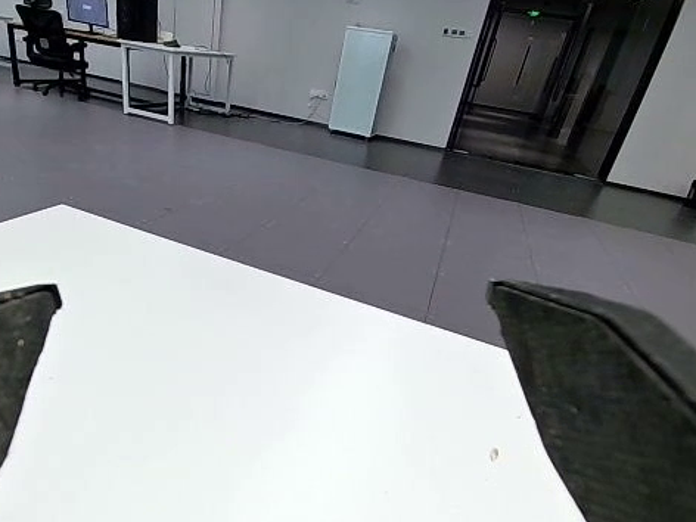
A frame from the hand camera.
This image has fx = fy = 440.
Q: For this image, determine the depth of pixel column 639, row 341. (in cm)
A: roughly 6.6cm
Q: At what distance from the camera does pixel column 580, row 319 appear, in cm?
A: roughly 7.4cm
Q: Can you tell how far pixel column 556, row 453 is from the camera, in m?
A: roughly 0.080m
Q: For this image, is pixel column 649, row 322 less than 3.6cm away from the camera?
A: nope
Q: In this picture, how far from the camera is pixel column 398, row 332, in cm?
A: roughly 39.8cm
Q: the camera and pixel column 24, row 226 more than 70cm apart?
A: nope
